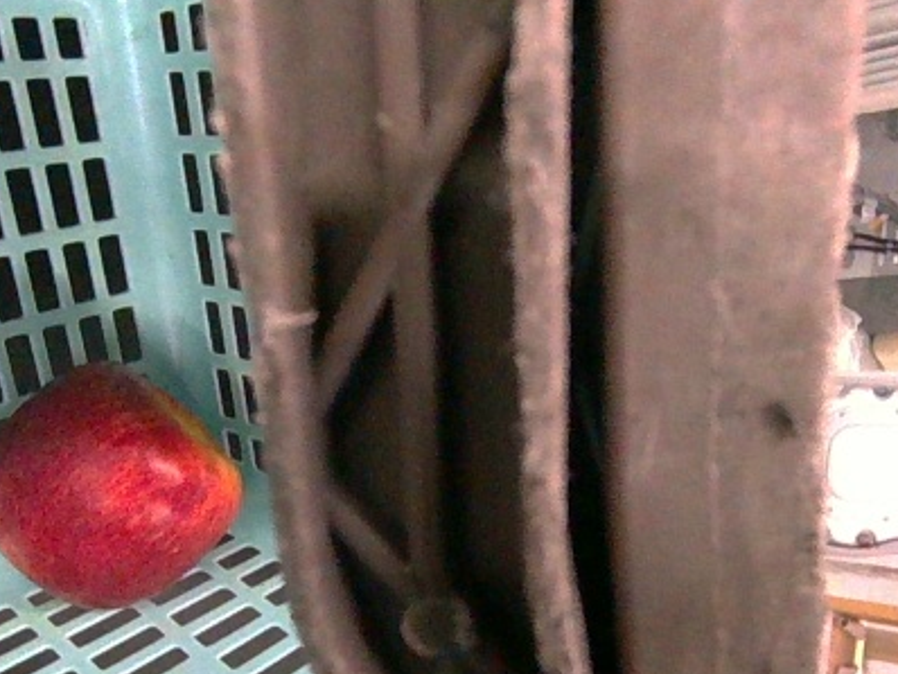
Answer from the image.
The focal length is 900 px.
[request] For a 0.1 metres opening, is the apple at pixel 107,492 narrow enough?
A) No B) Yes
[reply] B
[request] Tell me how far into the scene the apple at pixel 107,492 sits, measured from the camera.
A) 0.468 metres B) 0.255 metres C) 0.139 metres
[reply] B
